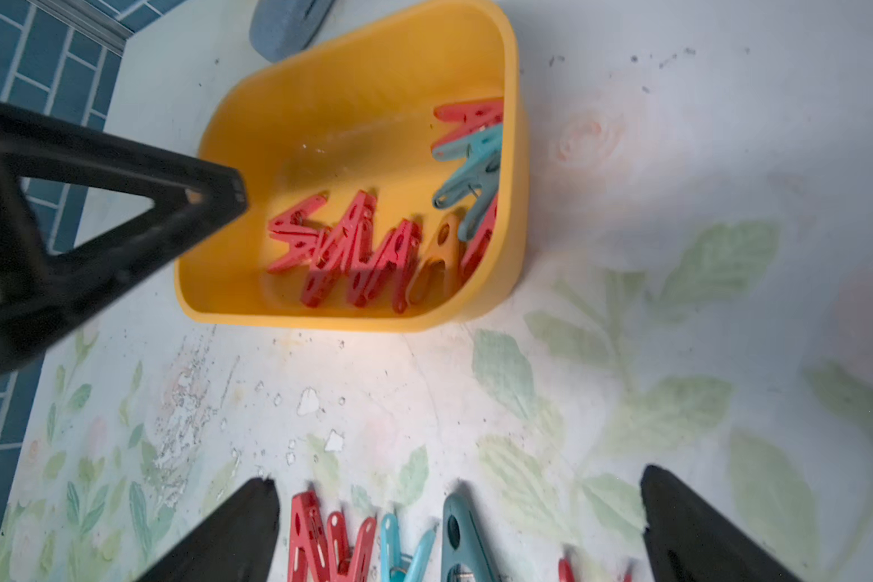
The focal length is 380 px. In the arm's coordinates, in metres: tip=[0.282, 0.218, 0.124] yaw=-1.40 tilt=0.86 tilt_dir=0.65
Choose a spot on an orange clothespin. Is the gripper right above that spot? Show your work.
Orange clothespin: pixel (445, 248)
Spot straight below the gripper: (555, 439)
Gap right in the picture ≈ -0.054 m
Gap up in the picture ≈ 0.098 m
Picture right, in the arm's axes = (cos(yaw), sin(yaw)) = (cos(-1.40), sin(-1.40)) = (0.170, -0.985)
Picture up, in the arm's axes = (-sin(yaw), cos(yaw)) = (0.985, 0.170)
Move = gap right × picture right + gap up × picture up = -0.054 × (0.170, -0.985) + 0.098 × (0.985, 0.170) = (0.087, 0.070) m
New position = tip + move = (0.282, 0.218) + (0.087, 0.070) = (0.369, 0.288) m
Length of the move = √(0.087² + 0.070²) = 0.112 m
Lined up (within 0.02 m)? 0.112 ≥ 0.02, so no
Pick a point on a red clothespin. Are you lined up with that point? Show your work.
Red clothespin: pixel (479, 114)
Spot straight below the gripper: (555, 439)
Gap right in the picture ≈ -0.033 m
Gap up in the picture ≈ 0.180 m
Picture right, in the arm's axes = (cos(yaw), sin(yaw)) = (cos(-1.40), sin(-1.40)) = (0.170, -0.985)
Picture up, in the arm's axes = (-sin(yaw), cos(yaw)) = (0.985, 0.170)
Move = gap right × picture right + gap up × picture up = -0.033 × (0.170, -0.985) + 0.180 × (0.985, 0.170) = (0.172, 0.063) m
New position = tip + move = (0.282, 0.218) + (0.172, 0.063) = (0.454, 0.281) m
Length of the move = √(0.172² + 0.063²) = 0.183 m
Lined up (within 0.02 m)? 0.183 ≥ 0.02, so no
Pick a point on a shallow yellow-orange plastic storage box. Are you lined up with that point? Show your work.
Shallow yellow-orange plastic storage box: pixel (329, 124)
Spot straight below the gripper: (555, 439)
Gap right in the picture ≈ -0.160 m
Gap up in the picture ≈ 0.210 m
Picture right, in the arm's axes = (cos(yaw), sin(yaw)) = (cos(-1.40), sin(-1.40)) = (0.170, -0.985)
Picture up, in the arm's axes = (-sin(yaw), cos(yaw)) = (0.985, 0.170)
Move = gap right × picture right + gap up × picture up = -0.160 × (0.170, -0.985) + 0.210 × (0.985, 0.170) = (0.180, 0.193) m
New position = tip + move = (0.282, 0.218) + (0.180, 0.193) = (0.462, 0.411) m
Length of the move = √(0.180² + 0.193²) = 0.264 m
Lined up (within 0.02 m)? 0.264 ≥ 0.02, so no
